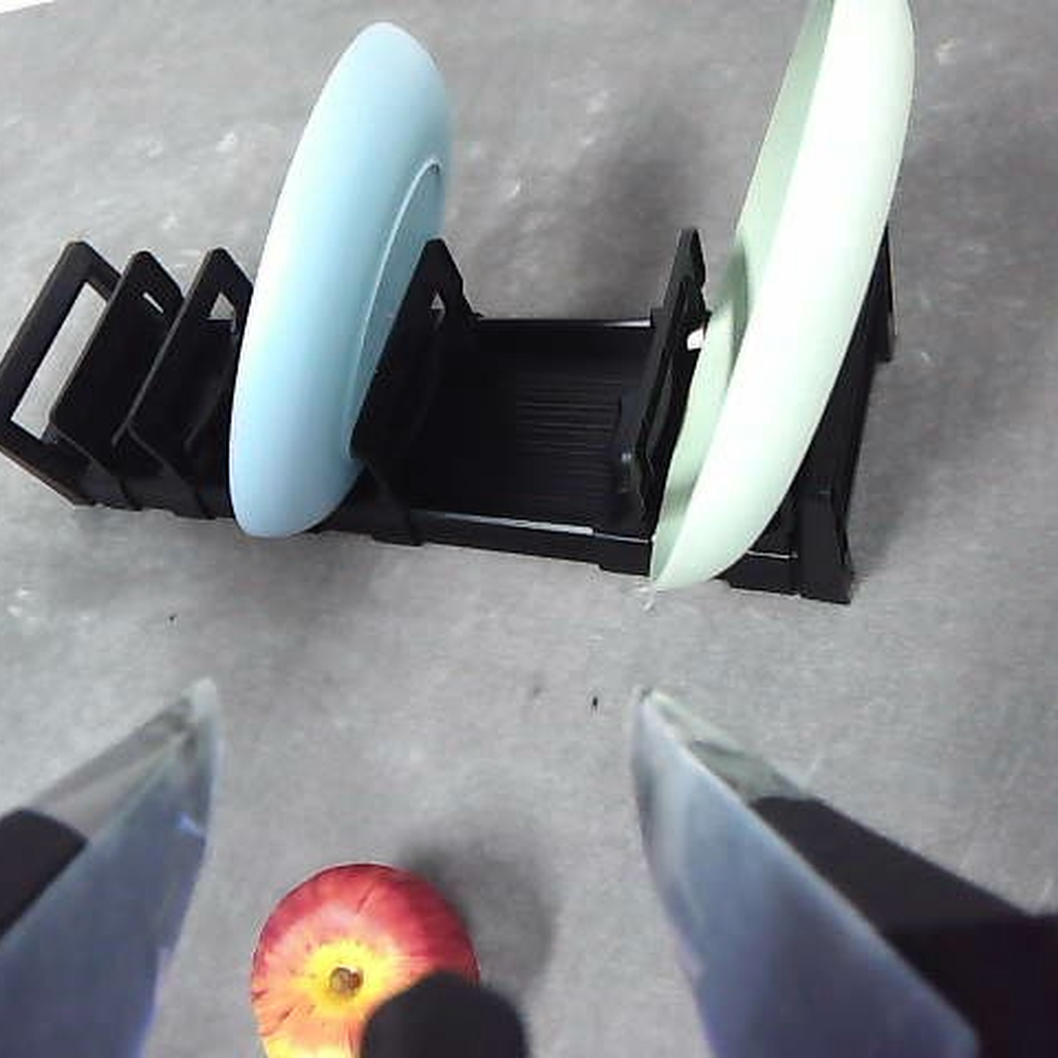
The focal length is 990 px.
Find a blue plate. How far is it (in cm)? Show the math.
Position in the image: (333, 331)
Edge pixels: (249, 535), (419, 43)
Apparent size = √((419 - 249)² + (535 - 43)²) = 521 px
Physical size ≈ 18.2 cm
Distance = focal length · physical size / apparent size = 990 · 18.2 / 521 = 34.6 cm
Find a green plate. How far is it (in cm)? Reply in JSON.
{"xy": [796, 289], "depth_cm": 22.9}
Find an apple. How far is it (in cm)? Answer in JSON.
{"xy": [347, 959], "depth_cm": 31.2}
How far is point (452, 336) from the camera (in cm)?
45.6
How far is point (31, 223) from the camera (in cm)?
69.6
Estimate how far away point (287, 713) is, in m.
0.430
